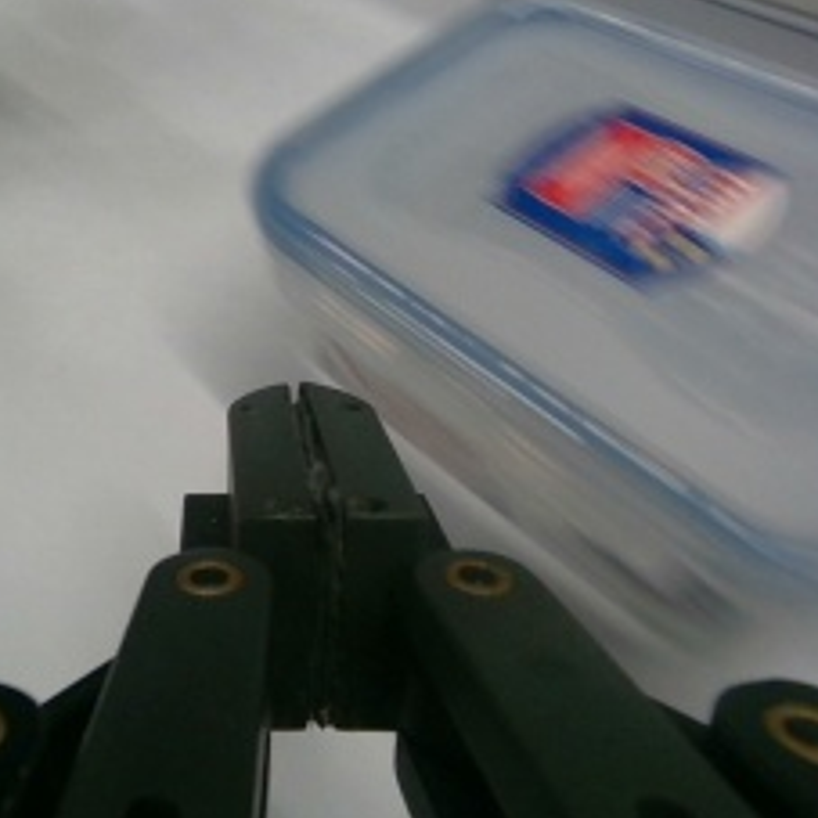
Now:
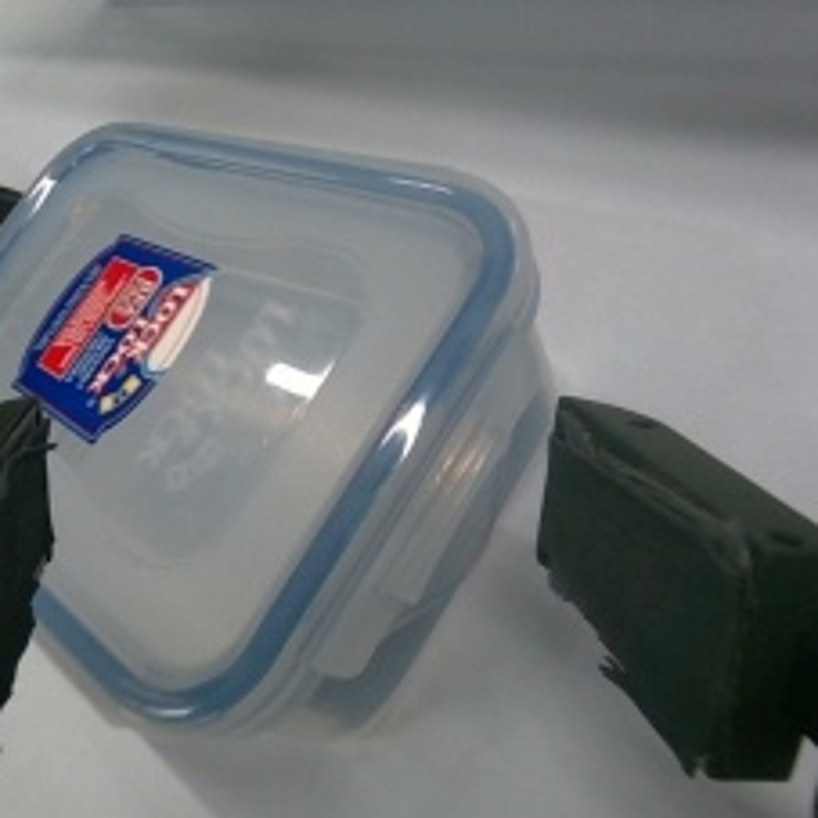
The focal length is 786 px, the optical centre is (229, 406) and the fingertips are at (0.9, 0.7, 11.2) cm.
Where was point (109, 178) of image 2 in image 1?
[580, 48]
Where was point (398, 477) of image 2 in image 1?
out of view
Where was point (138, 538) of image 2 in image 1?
[730, 400]
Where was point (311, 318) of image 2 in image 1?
out of view
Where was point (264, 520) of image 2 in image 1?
out of view
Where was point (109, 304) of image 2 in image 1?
[630, 164]
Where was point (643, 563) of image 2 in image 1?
out of view
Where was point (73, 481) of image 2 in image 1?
[617, 322]
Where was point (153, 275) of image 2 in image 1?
[691, 156]
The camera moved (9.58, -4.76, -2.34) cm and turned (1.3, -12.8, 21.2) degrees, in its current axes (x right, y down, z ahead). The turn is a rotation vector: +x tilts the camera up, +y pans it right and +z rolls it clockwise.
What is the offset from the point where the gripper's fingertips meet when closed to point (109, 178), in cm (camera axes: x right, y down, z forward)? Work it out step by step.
Match in image 1: (580, 48)
Lens distortion: small
With the camera's turn undone = (580, 48) rotated by (-1.3, 12.8, -21.2) degrees = (630, -117)
Disparity in x = 630 − 109 = 521 px
Pixels from centre = 630 − 229 = 401 px
Depth = (focal length × move right − pixels from centre × move ahead) ÷ disparity = (786 × 9.58 − 401 × (-2.34)) ÷ 521 = (7529.88 − (-938.34)) ÷ 521 = 8468.22 ÷ 521 = 16.3 cm
Right of the camera = (x − centre x) × depth ÷ focal length = (109 − 229) × 16.3 ÷ 786 = -2.5 cm
Down from the camera = (y − centre y) × depth ÷ focal length = (178 − 406) × 16.3 ÷ 786 = -4.7 cm
From the fingertips = (right, down, depth) − fingertips = (-2.5, -4.7, 16.3) − (0.9, 0.7, 11.2) = (-3.4, -5.4, 5.1) cm
Would the fingertips close on that exact spot? no
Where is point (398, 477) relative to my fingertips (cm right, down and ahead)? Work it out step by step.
Match in image 1: out of view, so can't triangulate
Depth by eye ≈ 9.8 cm
Right of the camera = (x − centre x) × depth ÷ focal length = (398 − 229) × 9.8 ÷ 786 = 2.1 cm
Down from the camera = (y − centre y) × depth ÷ focal length = (477 − 406) × 9.8 ÷ 786 = 0.9 cm
From the fingertips = (right, down, depth) − fingertips = (2.1, 0.9, 9.8) − (0.9, 0.7, 11.2) = (1.2, 0.2, -1.4) cm
Would the fingertips close on that exact spot? yes
